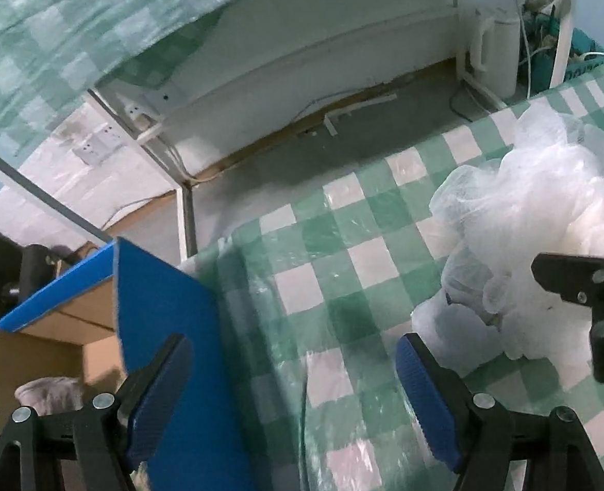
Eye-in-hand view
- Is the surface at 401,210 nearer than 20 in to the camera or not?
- Yes.
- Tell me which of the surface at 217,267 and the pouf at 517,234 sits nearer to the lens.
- The pouf at 517,234.
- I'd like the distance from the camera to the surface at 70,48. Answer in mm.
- 181 mm.
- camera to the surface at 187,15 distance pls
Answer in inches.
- 7.7 in.
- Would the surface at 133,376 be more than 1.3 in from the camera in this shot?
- Yes.
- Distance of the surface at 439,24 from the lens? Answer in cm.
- 62.9 cm.
